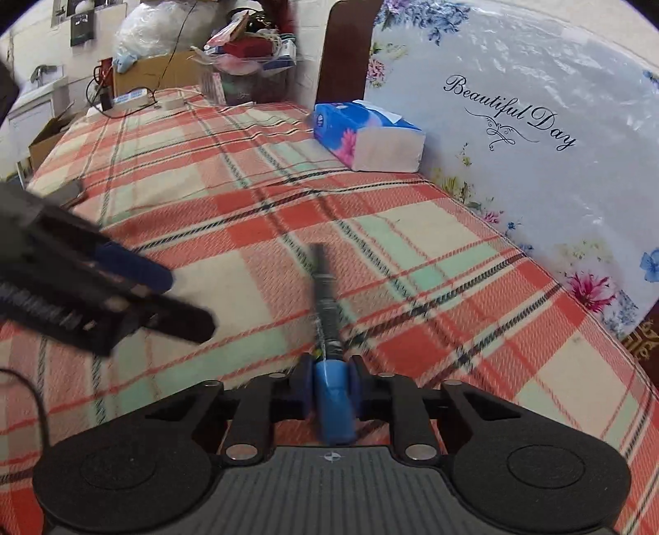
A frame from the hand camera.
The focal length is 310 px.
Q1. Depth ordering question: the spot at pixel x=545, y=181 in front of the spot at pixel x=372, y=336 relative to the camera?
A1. no

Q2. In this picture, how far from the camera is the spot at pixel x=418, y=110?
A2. 35.1 centimetres

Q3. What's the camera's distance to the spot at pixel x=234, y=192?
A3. 30.1 centimetres

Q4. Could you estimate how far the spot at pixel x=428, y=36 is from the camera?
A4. 28.2 centimetres

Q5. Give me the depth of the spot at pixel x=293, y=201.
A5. 29.2 centimetres

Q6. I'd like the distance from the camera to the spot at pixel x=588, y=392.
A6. 16.0 centimetres

